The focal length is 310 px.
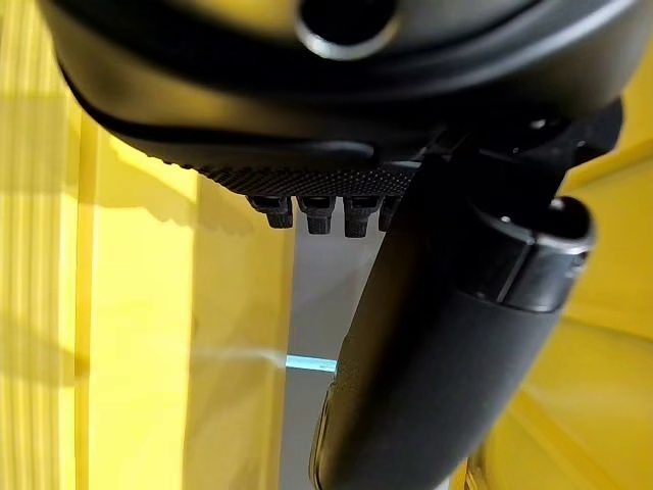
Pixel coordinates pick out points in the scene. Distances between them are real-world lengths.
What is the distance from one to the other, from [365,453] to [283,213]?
9.6cm

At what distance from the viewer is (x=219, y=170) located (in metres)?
0.076

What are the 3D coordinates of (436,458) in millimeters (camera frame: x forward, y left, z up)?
(71, -22, -46)

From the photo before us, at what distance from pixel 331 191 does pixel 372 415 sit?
0.196 ft

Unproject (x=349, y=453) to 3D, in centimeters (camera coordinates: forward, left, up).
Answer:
(7.5, -0.2, -4.8)

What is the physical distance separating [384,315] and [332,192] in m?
0.044

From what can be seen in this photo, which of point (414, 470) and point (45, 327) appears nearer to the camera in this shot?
point (414, 470)

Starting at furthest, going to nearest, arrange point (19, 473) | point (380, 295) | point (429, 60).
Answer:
1. point (19, 473)
2. point (380, 295)
3. point (429, 60)

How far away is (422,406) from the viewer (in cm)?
6.5

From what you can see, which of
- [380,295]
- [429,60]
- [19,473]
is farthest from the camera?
[19,473]

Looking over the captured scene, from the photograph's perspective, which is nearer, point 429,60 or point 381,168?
point 429,60

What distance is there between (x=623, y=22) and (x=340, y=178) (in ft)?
0.182

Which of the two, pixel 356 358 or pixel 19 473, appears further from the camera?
pixel 19 473

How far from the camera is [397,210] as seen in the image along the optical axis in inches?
2.59

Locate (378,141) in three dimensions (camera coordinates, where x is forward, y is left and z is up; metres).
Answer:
(0.057, -0.007, 0.022)

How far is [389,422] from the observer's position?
0.068 metres

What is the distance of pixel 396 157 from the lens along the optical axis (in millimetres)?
63

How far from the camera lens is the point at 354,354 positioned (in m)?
0.072

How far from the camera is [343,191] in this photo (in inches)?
3.54

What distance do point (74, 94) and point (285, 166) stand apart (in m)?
0.041

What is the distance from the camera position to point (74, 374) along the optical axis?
0.551 ft

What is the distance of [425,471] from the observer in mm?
73

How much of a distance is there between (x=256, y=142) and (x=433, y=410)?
6.6 centimetres
